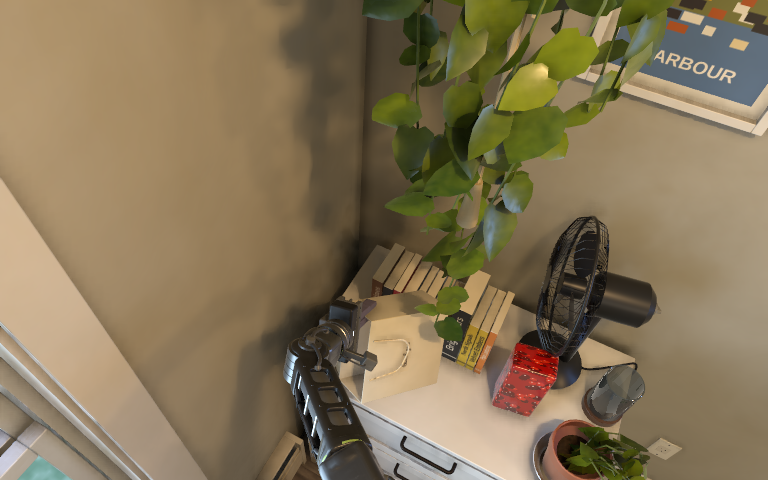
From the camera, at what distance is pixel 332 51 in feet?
3.543

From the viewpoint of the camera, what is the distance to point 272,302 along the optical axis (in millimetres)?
1310

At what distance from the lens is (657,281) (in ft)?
4.234

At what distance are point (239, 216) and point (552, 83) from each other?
65.8 cm

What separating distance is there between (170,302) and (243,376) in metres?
0.477

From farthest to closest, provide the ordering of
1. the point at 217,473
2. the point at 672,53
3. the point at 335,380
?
the point at 217,473 > the point at 672,53 > the point at 335,380

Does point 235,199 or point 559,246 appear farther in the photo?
point 559,246

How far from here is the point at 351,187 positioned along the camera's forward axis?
149.4 cm

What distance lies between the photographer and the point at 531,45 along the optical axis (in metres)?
1.034

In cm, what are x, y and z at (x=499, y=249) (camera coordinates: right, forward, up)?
(15.4, 72.1, -1.3)

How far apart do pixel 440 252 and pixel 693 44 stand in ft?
1.787

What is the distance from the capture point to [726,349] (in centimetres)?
133.7

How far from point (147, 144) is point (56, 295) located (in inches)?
8.66

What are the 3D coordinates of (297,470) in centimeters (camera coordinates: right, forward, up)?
(-32.1, 200.2, -85.6)

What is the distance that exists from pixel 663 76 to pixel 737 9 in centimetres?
14.6

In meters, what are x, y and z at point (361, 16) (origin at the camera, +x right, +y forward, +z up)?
(-0.047, 1.135, 0.471)

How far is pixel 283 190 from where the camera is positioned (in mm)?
1127

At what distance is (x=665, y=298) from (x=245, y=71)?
1.097m

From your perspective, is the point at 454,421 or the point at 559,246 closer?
the point at 559,246

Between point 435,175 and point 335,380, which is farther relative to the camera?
point 335,380

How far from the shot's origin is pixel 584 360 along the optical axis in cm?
146.6

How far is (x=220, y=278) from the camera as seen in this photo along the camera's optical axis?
1.034m

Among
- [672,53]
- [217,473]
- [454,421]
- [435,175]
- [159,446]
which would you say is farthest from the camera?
[217,473]
